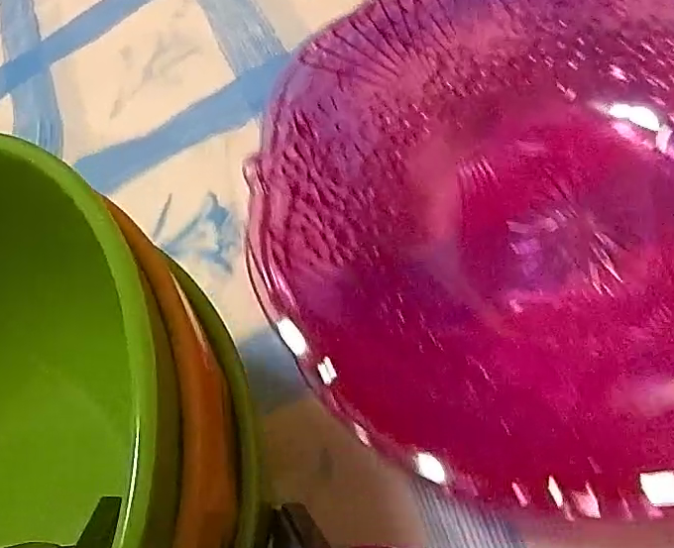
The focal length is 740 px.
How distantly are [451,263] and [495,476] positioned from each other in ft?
0.268

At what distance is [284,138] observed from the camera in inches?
8.58

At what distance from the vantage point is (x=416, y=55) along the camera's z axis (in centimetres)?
23.9

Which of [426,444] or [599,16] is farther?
[599,16]

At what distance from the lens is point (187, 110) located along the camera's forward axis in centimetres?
30.7

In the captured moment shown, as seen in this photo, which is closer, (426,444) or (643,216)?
(426,444)

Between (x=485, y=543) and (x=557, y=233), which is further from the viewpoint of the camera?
(x=557, y=233)

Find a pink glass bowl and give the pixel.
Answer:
(580, 241)

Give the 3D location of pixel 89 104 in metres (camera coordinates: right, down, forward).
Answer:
(-0.115, -0.082, 0.332)

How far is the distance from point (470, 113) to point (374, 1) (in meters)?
0.048

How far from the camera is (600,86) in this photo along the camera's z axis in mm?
234

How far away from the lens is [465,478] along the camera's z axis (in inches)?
6.28

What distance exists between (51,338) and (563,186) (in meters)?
0.160

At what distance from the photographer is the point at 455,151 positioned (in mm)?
239

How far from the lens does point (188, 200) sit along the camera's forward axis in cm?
28.2

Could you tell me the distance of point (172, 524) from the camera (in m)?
0.099

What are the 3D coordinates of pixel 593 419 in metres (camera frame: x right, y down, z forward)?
(0.066, 0.035, 0.177)

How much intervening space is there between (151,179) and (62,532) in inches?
6.69
